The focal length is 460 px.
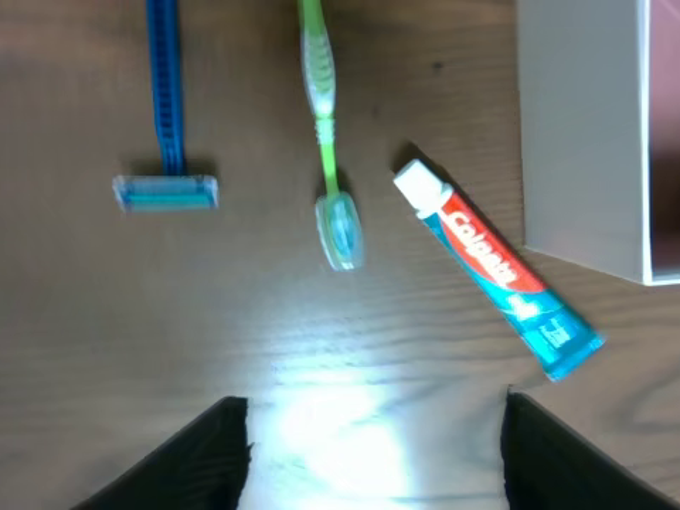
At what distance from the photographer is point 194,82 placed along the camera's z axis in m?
0.22

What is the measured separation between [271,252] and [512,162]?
13.1cm

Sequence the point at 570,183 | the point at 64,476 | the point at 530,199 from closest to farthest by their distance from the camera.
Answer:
the point at 570,183, the point at 530,199, the point at 64,476

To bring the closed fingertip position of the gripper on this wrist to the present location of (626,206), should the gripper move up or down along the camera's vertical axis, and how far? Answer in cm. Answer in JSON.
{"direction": "up", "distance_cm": 5.0}

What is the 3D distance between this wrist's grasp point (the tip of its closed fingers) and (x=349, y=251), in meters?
0.13

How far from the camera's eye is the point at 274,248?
231mm

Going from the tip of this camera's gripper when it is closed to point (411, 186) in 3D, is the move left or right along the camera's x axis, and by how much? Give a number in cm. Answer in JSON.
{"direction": "right", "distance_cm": 3.0}

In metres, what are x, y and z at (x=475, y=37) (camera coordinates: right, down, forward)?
(0.067, -0.107, 0.222)

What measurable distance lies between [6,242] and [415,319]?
201 mm

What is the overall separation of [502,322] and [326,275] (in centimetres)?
9.8

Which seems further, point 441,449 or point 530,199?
point 441,449

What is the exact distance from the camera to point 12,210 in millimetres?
221

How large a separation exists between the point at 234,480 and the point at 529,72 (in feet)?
0.68

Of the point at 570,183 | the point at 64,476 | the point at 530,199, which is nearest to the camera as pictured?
the point at 570,183

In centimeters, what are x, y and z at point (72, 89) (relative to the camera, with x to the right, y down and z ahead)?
(-12.1, -7.5, 21.5)

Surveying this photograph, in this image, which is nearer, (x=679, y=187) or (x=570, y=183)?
(x=570, y=183)

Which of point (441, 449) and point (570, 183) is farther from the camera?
point (441, 449)

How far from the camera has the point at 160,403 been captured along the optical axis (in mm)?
239

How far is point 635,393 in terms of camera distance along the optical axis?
0.26 metres

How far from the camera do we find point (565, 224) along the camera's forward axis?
0.19 m

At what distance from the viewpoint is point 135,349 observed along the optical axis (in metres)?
0.23

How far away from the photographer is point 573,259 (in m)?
0.19

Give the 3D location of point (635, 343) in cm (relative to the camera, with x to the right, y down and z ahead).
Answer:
(16.8, 5.1, 25.1)

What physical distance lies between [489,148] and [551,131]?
0.04 meters

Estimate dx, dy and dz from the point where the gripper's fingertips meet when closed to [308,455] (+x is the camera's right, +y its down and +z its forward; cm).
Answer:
(-2.1, 7.4, 15.3)

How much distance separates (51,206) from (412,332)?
18.6 centimetres

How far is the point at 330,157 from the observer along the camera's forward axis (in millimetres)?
220
